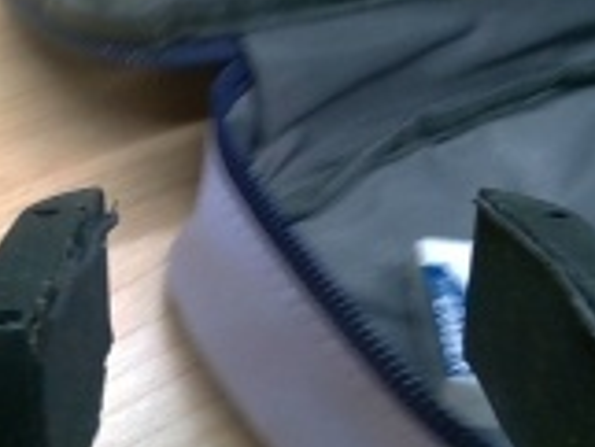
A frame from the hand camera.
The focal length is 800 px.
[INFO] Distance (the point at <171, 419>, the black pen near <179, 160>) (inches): Not found
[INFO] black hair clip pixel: No black hair clip in this image
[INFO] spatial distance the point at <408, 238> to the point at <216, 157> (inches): 2.0
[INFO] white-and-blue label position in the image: <441, 293>
